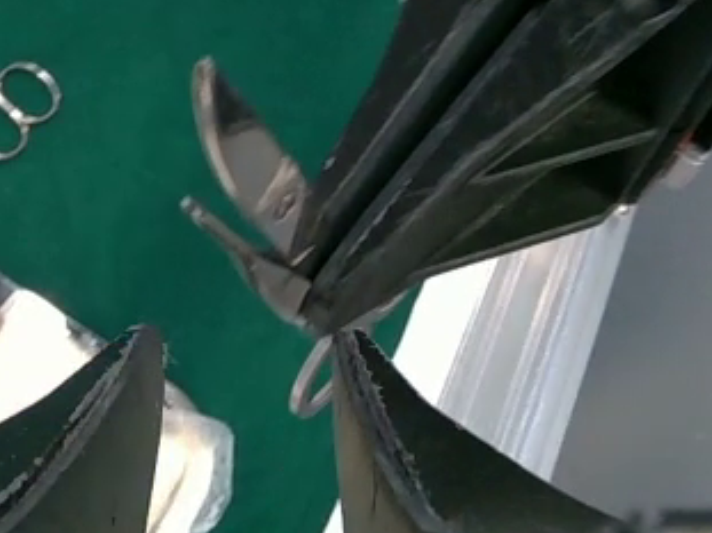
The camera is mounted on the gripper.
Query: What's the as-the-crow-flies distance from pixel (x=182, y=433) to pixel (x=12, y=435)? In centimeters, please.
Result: 29.5 centimeters
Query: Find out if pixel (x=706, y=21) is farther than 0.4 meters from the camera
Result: no
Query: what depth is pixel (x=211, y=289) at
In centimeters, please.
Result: 42.3 centimeters
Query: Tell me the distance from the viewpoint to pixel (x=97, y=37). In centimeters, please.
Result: 41.2 centimeters
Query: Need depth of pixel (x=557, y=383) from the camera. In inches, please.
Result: 21.3 inches
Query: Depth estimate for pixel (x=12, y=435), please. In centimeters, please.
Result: 9.4 centimeters
